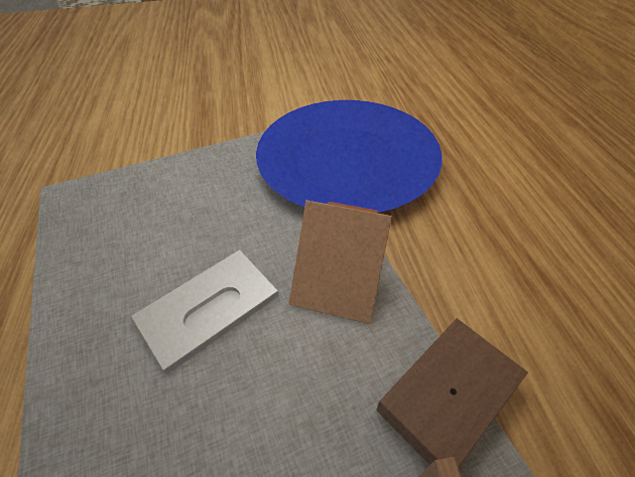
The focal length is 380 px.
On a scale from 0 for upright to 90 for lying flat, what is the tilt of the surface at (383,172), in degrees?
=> 90
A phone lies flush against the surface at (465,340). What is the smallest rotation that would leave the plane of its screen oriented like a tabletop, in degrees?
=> 0
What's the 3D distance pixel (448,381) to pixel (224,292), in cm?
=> 19
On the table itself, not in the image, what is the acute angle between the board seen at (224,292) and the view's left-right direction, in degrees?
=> 40
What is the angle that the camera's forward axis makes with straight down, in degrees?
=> 40
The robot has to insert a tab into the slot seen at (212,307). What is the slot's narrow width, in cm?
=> 2
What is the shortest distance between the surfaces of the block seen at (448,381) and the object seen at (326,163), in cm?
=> 13
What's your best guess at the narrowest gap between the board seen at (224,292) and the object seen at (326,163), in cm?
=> 7
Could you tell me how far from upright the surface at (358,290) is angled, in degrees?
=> 43
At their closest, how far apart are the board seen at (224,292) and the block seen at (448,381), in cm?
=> 12
